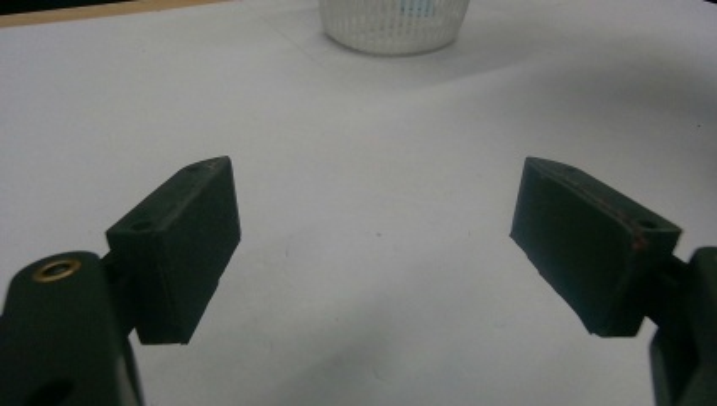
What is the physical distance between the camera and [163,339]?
0.244ft

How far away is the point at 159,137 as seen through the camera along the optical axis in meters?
0.21

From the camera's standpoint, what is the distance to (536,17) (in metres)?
0.40

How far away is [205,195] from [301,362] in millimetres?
71

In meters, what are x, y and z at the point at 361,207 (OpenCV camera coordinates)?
(0.001, 0.002, 0.180)

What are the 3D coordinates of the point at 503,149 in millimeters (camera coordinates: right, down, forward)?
(87, -32, 221)

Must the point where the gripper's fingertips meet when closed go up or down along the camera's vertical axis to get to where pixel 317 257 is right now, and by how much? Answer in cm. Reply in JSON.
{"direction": "down", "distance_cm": 2.8}

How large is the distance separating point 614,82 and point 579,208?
0.954 feet

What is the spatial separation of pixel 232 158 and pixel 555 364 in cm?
17.6

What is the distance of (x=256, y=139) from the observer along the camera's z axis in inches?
8.32

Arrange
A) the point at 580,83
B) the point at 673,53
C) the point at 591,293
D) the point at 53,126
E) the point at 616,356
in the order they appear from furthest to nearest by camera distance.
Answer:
the point at 673,53
the point at 580,83
the point at 53,126
the point at 616,356
the point at 591,293

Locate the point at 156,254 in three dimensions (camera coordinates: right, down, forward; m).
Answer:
(-0.038, 0.010, 0.069)

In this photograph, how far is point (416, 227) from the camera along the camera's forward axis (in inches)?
6.82

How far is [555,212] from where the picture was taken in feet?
0.29

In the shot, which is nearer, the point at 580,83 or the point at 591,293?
the point at 591,293

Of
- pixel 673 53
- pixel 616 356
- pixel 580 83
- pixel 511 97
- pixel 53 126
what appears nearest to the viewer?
pixel 616 356

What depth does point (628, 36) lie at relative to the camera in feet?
1.25

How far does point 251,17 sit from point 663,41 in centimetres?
41.5

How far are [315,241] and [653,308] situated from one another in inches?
4.74

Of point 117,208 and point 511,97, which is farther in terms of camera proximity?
point 511,97

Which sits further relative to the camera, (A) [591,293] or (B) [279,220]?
(B) [279,220]

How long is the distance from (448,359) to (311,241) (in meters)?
0.07

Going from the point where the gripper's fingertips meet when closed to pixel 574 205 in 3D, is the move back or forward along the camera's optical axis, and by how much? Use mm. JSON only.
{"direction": "back", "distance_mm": 26}

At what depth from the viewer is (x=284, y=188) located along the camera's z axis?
18.5 centimetres

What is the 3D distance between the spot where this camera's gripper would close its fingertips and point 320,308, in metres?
0.06

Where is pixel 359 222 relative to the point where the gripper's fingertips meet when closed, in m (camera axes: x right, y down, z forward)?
(-0.004, 0.014, 0.065)

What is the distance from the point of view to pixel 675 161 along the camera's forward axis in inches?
8.89
